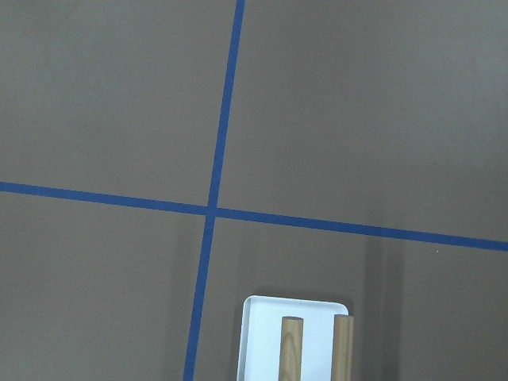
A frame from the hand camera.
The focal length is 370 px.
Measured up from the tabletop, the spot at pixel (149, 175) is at 0 mm.
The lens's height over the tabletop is 394 mm.
